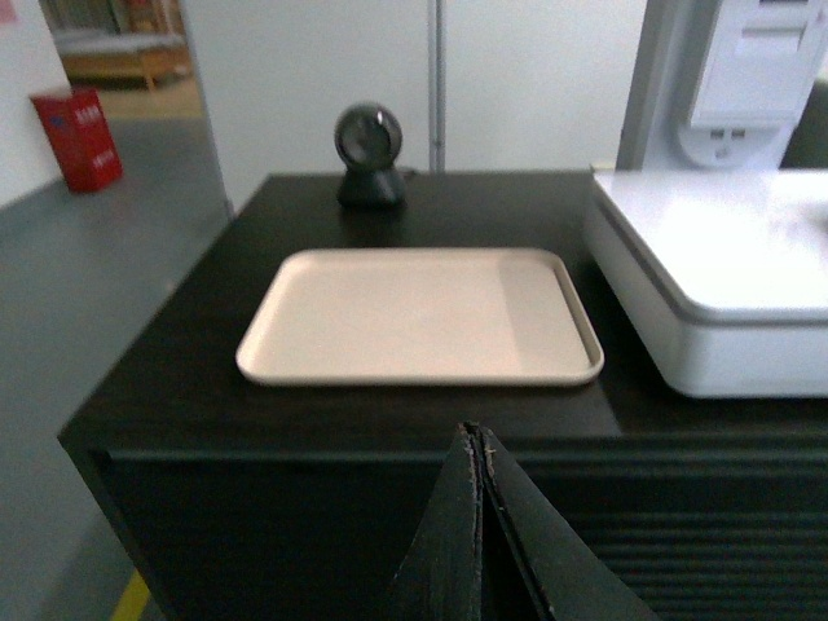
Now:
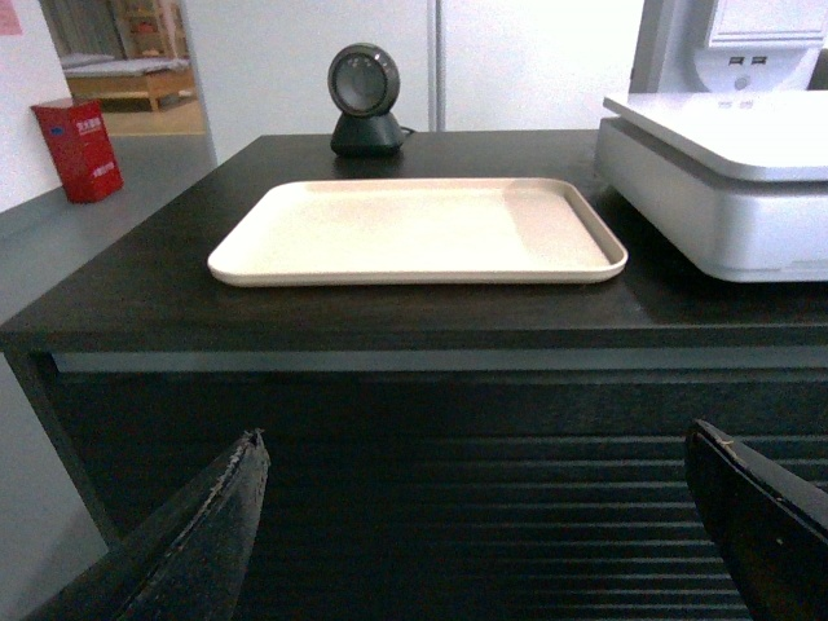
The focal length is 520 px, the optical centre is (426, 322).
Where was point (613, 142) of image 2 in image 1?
[598, 226]
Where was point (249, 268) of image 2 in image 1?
[272, 366]
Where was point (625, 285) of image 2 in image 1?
[601, 385]
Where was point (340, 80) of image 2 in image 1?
[347, 138]
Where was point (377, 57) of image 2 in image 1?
[380, 118]
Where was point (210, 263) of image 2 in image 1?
[237, 360]
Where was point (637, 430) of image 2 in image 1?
[607, 512]
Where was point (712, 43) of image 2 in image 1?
[694, 121]
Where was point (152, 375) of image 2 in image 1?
[192, 466]
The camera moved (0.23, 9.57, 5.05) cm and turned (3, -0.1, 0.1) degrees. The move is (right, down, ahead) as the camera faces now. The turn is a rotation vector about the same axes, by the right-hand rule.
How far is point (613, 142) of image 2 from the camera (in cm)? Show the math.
In image 1: (598, 226)
Lens distortion: small
With the camera's turn undone = (598, 226) rotated by (-3, 0.1, -0.1) degrees = (597, 254)
Shift in y = 254 - 142 = 112 px
Pixels from centre = 254 - 322 = -68 px
Depth = (focal length × move down - pixels from centre × move ahead) / shift = (520 × 9.57 - (-68) × 5.05) / 112 = (4976.4 - (-343.4)) / 112 = 5319.8 / 112 = 47.5 cm
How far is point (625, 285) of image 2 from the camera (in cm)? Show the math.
In image 1: (601, 385)
Lens distortion: small
With the camera's turn undone = (601, 385) rotated by (-3, 0.1, -0.1) degrees = (604, 413)
Shift in y = 413 - 285 = 128 px
Pixels from centre = 413 - 322 = 91 px
Depth = (focal length × move down - pixels from centre × move ahead) / shift = (520 × 9.57 - 91 × 5.05) / 128 = (4976.4 - 459.55) / 128 = 4516.85 / 128 = 35.3 cm
